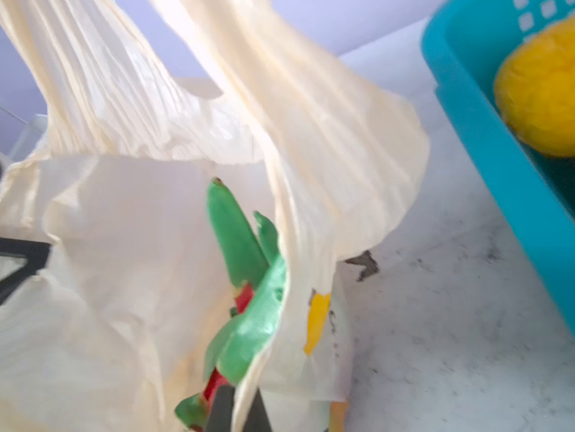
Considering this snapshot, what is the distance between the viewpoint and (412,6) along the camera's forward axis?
39.5cm

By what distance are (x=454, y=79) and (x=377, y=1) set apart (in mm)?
268

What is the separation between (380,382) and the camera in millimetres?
240

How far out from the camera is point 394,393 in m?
0.232

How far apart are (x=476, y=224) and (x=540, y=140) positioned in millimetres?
74

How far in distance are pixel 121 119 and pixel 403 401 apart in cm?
23.8

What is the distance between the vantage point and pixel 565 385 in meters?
0.194

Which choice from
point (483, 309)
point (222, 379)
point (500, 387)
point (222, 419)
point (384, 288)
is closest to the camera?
point (222, 419)

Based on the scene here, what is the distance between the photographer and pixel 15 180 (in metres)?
0.173

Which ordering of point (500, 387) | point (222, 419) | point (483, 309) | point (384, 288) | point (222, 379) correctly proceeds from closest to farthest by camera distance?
point (222, 419) → point (222, 379) → point (500, 387) → point (483, 309) → point (384, 288)

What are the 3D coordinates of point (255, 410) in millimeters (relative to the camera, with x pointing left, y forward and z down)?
(9, 78, 45)

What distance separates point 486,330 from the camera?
22.2 centimetres

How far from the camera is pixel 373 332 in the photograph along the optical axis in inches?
10.13

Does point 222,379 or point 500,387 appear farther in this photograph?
point 500,387

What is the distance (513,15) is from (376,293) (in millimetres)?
189

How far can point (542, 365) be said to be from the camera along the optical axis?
20.2 cm

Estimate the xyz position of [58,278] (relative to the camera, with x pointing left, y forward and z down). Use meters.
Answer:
(0.137, 0.170, 0.035)

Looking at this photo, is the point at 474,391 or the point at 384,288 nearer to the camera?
the point at 474,391

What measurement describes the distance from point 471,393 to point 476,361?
0.059ft

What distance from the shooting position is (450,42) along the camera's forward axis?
0.685ft

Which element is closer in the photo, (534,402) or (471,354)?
(534,402)

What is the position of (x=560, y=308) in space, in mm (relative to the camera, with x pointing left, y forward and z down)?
(-88, 123, 29)
